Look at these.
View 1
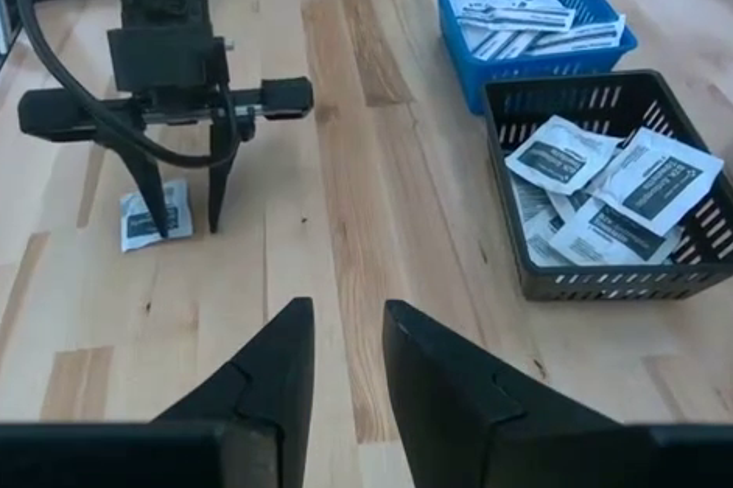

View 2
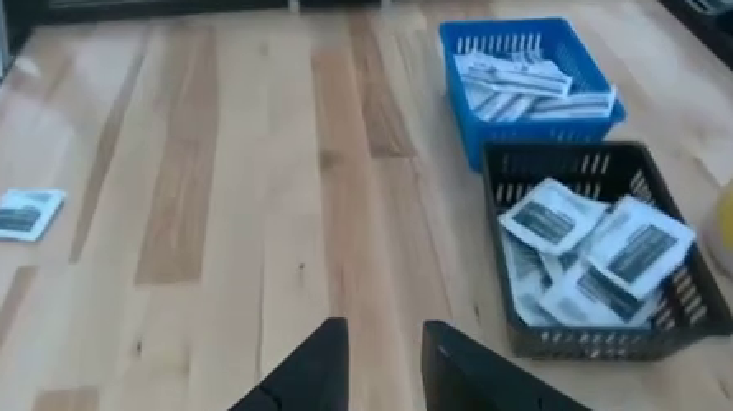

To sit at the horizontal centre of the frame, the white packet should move left.
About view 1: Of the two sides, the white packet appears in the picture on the right.
